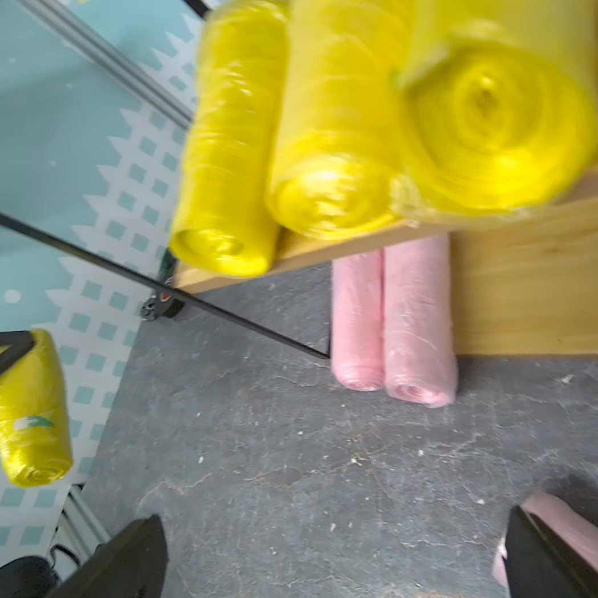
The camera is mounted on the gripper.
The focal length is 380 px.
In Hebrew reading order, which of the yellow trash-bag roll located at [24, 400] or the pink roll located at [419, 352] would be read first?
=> the pink roll
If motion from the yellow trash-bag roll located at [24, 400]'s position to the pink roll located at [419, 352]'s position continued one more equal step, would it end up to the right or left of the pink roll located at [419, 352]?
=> right
